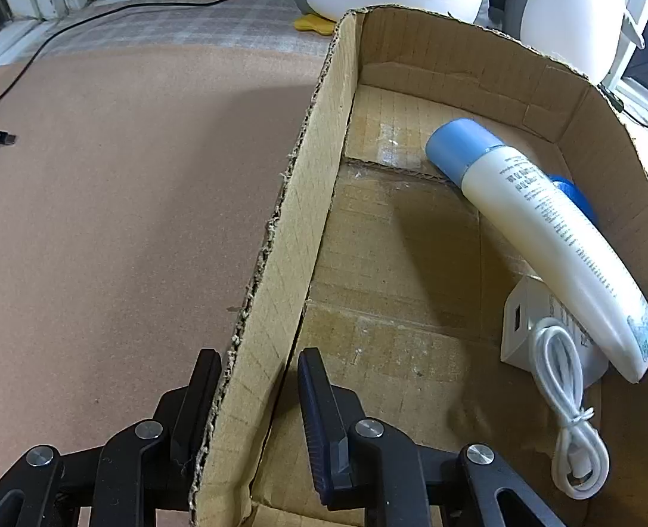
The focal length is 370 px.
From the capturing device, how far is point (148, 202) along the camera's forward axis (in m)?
0.170

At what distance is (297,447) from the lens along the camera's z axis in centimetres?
11.7

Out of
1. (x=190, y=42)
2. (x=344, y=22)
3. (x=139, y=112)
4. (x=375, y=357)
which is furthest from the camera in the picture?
(x=190, y=42)

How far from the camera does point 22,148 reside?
186mm

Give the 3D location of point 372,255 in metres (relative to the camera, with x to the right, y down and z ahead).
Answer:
(0.021, -0.004, 0.161)

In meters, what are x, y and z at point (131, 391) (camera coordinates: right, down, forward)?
(-0.074, 0.051, 0.125)

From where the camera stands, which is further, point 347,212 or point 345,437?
point 347,212

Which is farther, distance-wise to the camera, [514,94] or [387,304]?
[514,94]

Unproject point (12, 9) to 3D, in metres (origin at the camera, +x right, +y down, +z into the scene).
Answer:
(-0.386, -0.345, 0.262)

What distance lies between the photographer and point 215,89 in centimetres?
22.1

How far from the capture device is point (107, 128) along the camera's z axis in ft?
0.647

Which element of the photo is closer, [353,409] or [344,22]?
[353,409]

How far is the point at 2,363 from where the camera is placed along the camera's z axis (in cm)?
11.9

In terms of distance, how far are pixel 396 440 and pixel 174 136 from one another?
0.194 m

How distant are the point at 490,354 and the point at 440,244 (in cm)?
5.5

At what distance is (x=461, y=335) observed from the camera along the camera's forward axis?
145 millimetres

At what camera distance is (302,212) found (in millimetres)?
118

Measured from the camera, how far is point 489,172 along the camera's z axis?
14.6 centimetres

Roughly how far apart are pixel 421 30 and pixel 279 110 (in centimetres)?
10.5

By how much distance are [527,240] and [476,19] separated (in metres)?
0.242

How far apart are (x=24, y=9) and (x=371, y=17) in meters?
0.456

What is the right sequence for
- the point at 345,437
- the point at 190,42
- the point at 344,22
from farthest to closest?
the point at 190,42 > the point at 344,22 > the point at 345,437

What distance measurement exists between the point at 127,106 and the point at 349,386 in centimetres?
22.1
